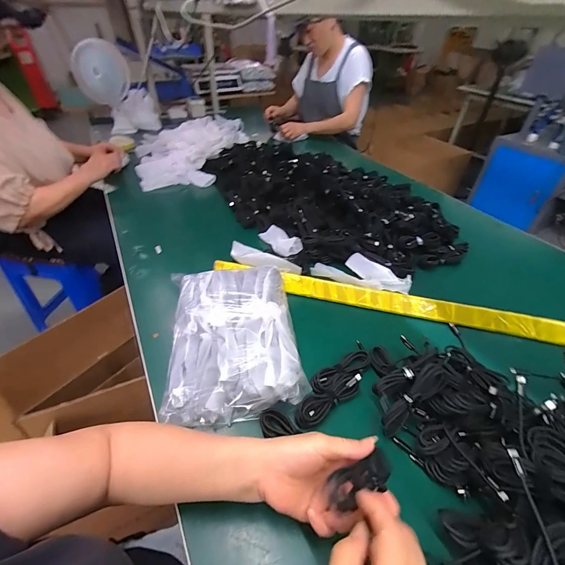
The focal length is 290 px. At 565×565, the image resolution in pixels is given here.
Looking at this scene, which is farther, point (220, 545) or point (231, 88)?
point (231, 88)

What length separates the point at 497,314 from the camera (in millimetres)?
545

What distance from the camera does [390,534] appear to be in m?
0.200

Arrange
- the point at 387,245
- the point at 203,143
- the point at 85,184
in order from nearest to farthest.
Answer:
the point at 387,245
the point at 85,184
the point at 203,143

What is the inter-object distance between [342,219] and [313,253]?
134 millimetres

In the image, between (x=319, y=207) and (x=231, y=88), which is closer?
(x=319, y=207)

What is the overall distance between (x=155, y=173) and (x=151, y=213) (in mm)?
136

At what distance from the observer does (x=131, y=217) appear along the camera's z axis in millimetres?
1018

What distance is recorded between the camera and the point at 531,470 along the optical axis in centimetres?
31.6

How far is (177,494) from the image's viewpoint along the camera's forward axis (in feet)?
1.018

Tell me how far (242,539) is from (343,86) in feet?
5.194

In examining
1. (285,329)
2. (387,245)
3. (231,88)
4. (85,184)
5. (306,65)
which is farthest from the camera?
(231,88)

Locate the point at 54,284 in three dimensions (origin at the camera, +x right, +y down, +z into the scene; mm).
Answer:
(-963, 10, 1237)

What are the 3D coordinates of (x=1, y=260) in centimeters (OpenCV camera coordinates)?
(-96.9, -7.6, 101.0)

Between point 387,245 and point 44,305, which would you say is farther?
point 44,305

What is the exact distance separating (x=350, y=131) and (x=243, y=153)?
0.645 metres

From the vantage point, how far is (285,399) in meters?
0.416

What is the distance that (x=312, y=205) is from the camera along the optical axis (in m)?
0.739

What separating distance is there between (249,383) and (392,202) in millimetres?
728

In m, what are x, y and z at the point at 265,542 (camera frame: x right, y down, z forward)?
(-0.019, 0.287, 0.321)

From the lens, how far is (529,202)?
191.5 centimetres

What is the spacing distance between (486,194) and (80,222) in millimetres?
2505

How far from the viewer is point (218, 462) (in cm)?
30.1
